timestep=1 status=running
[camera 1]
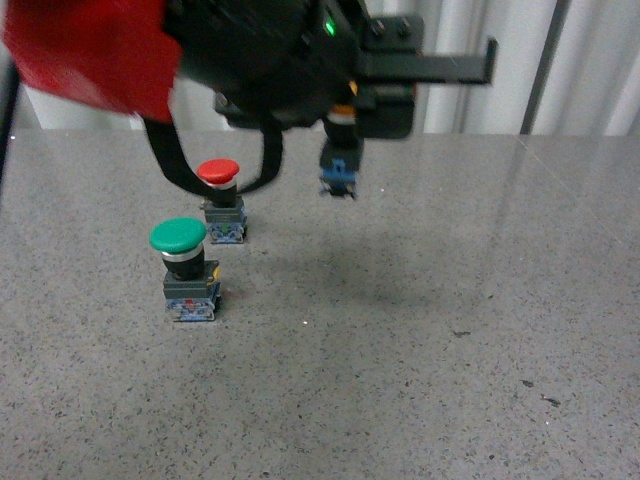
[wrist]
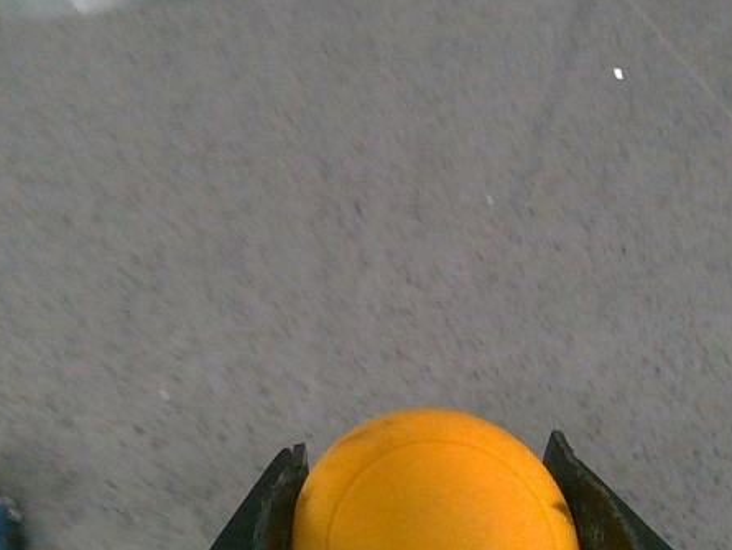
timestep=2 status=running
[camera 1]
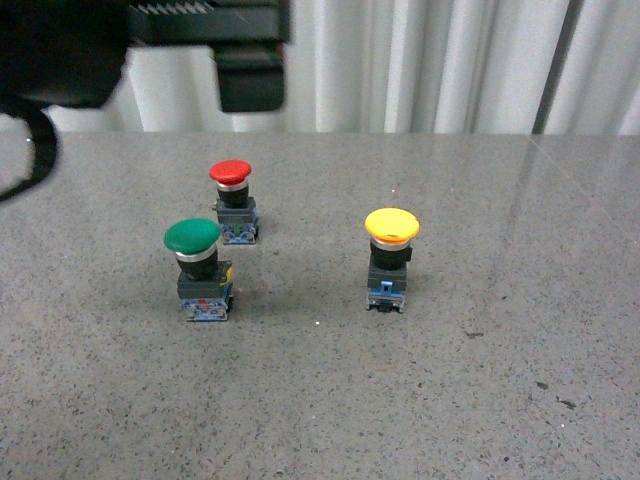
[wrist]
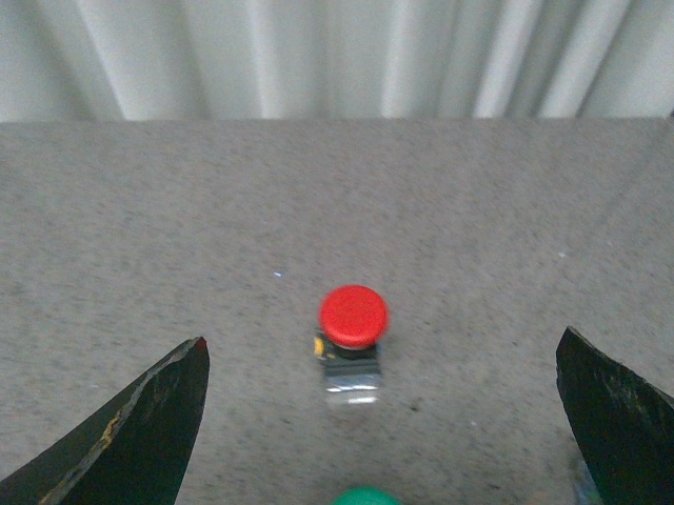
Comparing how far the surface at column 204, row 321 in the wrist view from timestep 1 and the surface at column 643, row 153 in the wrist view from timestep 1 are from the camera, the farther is the surface at column 643, row 153 in the wrist view from timestep 1.
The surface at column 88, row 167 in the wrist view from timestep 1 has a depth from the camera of 32.4cm.
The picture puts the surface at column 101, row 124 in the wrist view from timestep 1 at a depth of 34.5cm.
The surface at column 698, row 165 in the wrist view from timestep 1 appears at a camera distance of 35.1cm.
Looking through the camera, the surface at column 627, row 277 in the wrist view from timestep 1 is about 29.8cm away.
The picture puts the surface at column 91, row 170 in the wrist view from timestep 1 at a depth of 32.2cm.
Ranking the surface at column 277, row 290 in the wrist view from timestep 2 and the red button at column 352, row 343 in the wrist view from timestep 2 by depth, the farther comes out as the surface at column 277, row 290 in the wrist view from timestep 2.
